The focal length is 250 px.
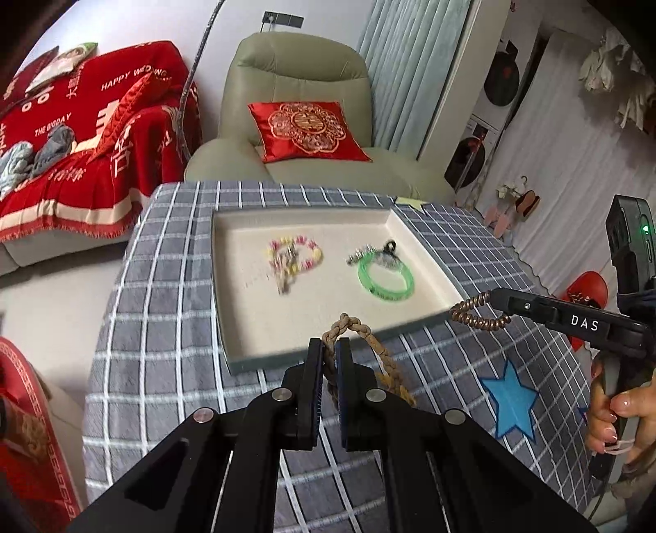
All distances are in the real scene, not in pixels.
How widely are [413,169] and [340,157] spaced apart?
315 millimetres

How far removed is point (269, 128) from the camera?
81.3 cm

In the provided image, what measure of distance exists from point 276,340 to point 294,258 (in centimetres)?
11.6

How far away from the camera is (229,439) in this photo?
64mm

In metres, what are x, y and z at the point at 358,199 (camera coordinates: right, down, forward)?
(0.054, -0.161, 0.485)

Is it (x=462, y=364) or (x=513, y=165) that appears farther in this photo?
(x=513, y=165)

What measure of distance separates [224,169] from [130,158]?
35.9 cm

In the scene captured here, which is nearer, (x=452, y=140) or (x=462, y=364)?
(x=462, y=364)

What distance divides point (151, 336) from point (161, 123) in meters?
0.729

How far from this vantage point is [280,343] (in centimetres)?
23.2

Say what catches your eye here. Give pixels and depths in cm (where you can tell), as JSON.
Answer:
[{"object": "pastel beaded bracelet", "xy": [292, 256]}, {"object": "braided rope bracelet", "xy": [369, 340]}, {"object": "shallow tray", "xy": [223, 287], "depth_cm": 25.7}]

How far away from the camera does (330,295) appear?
0.941 ft

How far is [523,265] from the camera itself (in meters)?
1.859

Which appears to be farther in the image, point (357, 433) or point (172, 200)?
point (172, 200)

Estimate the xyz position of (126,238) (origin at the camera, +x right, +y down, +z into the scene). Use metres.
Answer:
(-0.730, -0.150, 0.676)

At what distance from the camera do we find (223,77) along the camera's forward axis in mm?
1017

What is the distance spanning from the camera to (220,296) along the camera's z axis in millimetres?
246

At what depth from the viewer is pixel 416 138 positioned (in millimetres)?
1105
